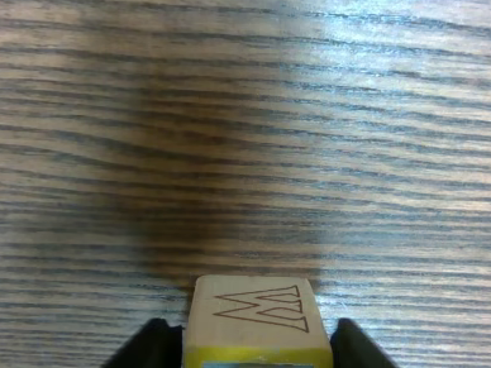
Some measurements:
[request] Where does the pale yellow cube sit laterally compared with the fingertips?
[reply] Right by 0.4 cm
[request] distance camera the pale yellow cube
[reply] 8.0 cm
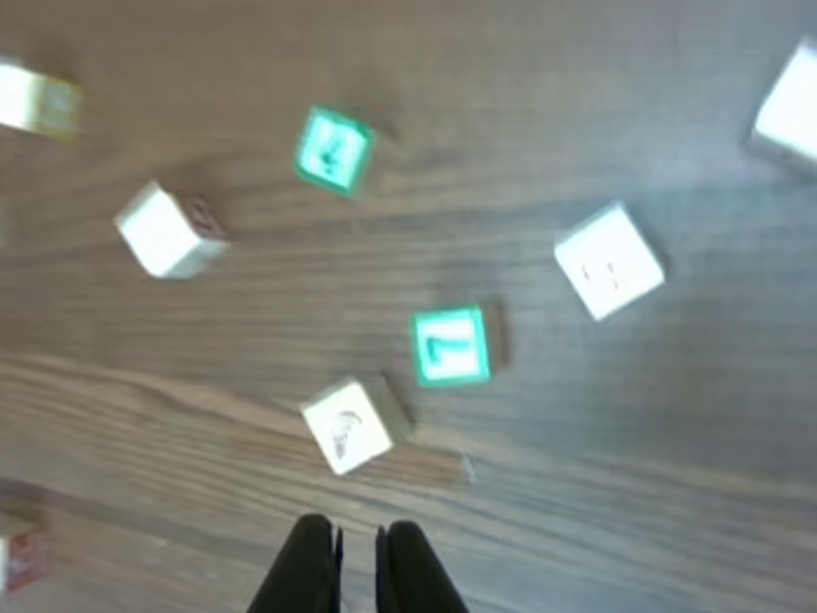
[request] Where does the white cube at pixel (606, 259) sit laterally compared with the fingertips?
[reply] Right by 8.2 cm
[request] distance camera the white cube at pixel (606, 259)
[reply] 27.8 cm
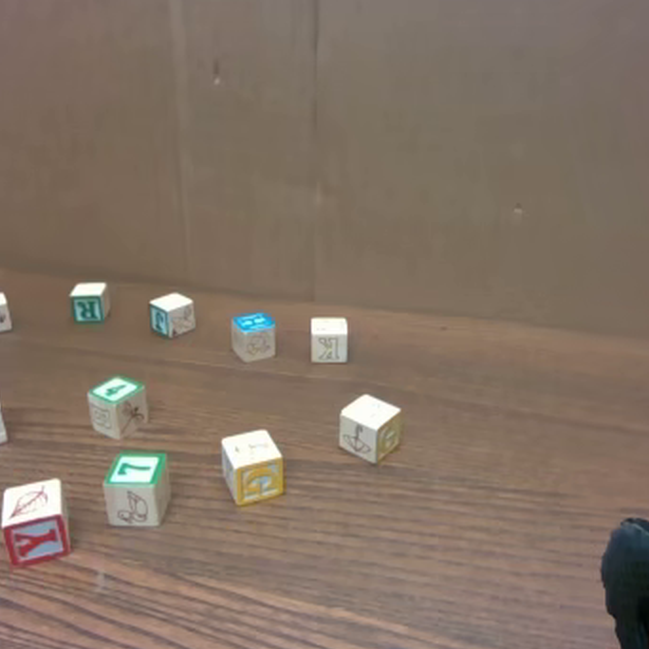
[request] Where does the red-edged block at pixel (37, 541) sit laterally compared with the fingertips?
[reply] Left by 14.5 cm
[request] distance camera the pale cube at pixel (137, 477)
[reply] 34.6 cm
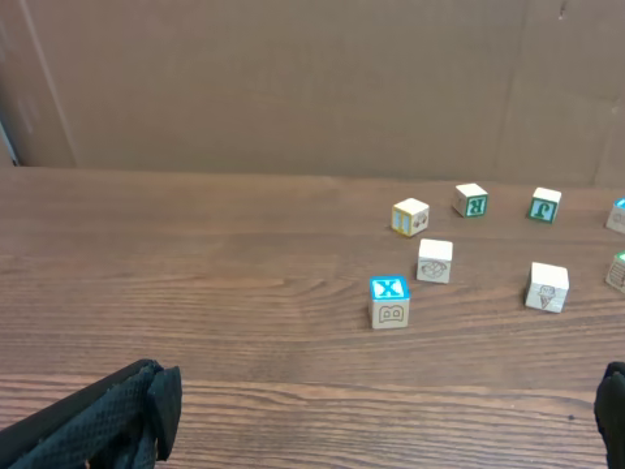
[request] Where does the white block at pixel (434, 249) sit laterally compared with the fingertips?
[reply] Right by 5.6 cm
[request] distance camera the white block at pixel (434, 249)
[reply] 39.9 cm
